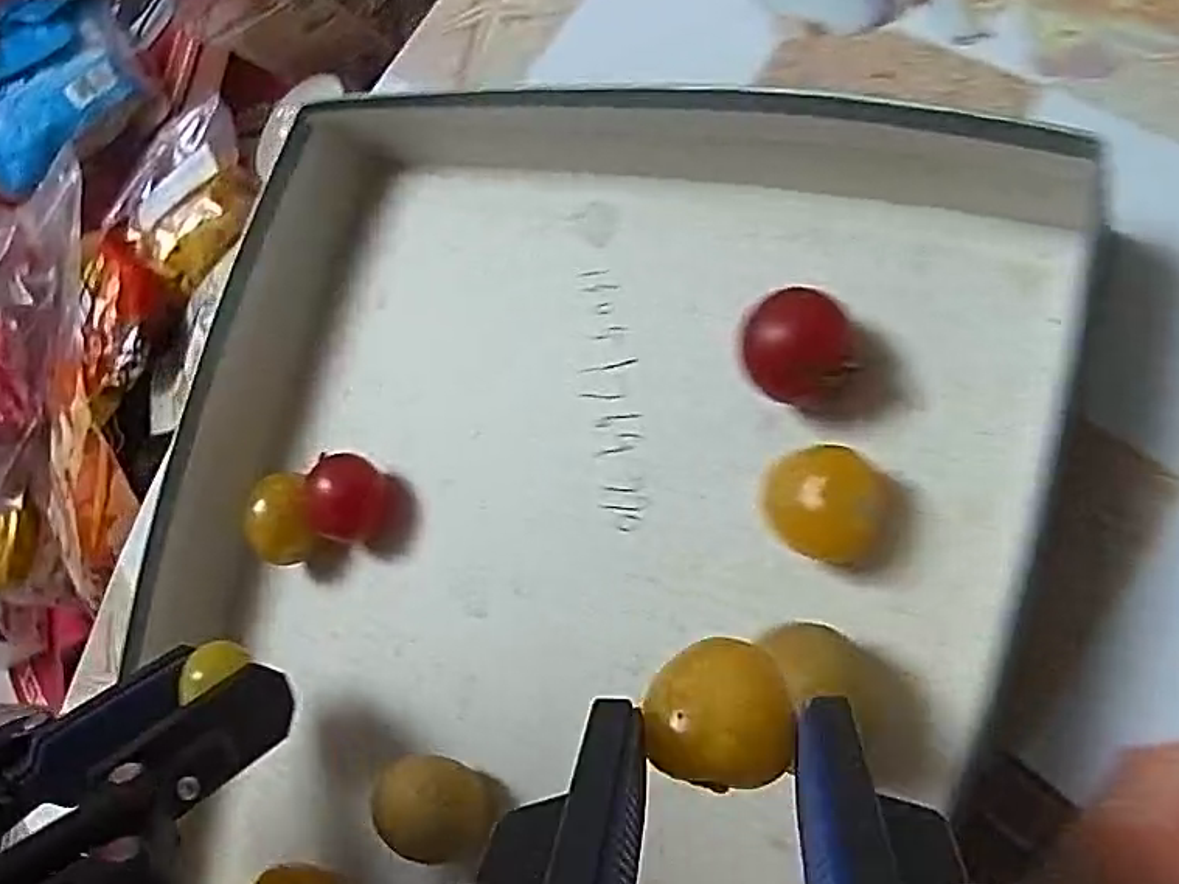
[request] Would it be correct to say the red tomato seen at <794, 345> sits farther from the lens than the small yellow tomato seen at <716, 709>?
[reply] Yes
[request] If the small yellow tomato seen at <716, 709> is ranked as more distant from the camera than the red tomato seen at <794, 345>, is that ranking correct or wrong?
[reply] Wrong
